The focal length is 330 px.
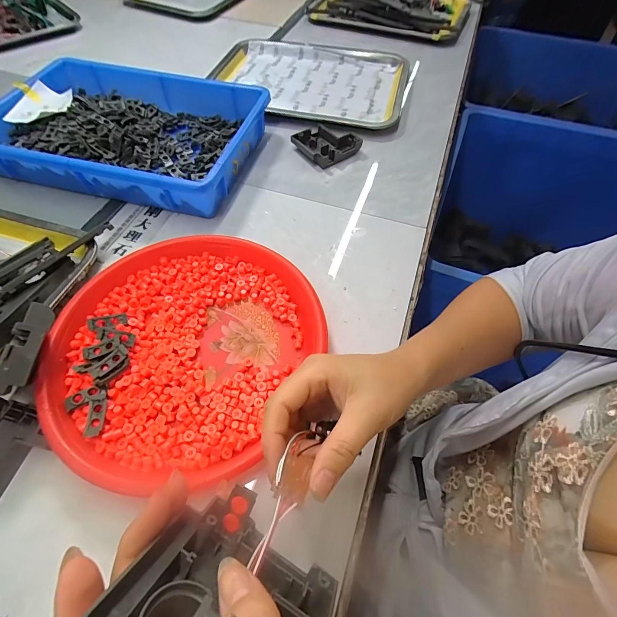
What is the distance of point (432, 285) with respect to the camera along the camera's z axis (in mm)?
515

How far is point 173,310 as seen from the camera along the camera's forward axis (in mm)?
345

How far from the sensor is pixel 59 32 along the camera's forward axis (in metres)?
0.737

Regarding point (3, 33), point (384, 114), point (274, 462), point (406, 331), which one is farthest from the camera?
point (3, 33)

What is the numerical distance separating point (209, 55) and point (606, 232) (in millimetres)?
1126

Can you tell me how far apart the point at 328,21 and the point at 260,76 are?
0.304 metres

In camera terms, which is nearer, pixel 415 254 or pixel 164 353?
pixel 164 353

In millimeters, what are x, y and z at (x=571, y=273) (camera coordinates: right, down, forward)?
(209, -28, 263)

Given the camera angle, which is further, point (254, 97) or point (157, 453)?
point (254, 97)

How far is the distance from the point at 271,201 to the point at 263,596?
0.423 metres

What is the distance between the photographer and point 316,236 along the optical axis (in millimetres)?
428

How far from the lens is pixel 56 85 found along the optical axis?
544 mm

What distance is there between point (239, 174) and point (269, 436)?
41.1 cm

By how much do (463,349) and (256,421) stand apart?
188 mm

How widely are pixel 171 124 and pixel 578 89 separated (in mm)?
1229

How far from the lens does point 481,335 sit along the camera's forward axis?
28.7cm

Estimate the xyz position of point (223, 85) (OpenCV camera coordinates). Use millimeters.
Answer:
(-129, -340, 506)

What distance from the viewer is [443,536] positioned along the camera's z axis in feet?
0.927

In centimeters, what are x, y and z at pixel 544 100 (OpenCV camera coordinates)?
(76.2, -67.3, 107.2)

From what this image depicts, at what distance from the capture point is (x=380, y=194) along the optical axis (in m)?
0.466

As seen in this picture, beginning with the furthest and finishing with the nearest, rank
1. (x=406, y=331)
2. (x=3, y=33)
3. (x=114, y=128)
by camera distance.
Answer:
1. (x=3, y=33)
2. (x=114, y=128)
3. (x=406, y=331)

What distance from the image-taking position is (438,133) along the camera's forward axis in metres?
0.572

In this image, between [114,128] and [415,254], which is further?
[114,128]
